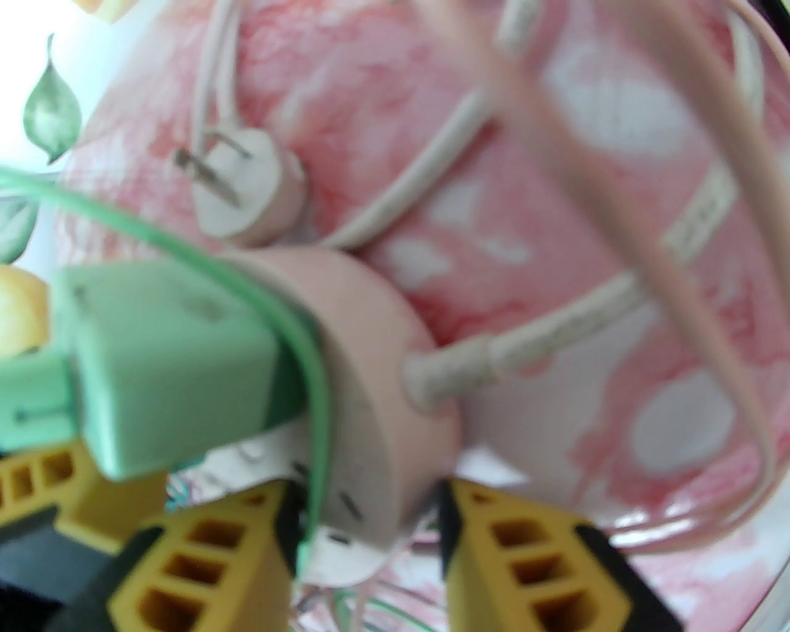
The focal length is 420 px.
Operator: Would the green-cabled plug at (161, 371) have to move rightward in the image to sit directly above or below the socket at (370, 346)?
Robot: Yes
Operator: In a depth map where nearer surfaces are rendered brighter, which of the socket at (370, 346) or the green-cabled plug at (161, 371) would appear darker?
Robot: The socket
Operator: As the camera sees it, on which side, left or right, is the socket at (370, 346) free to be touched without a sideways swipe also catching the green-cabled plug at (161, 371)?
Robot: Right
